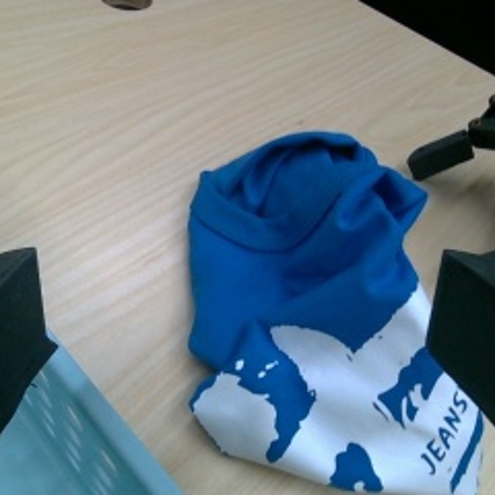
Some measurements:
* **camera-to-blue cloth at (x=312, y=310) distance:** 0.178 m
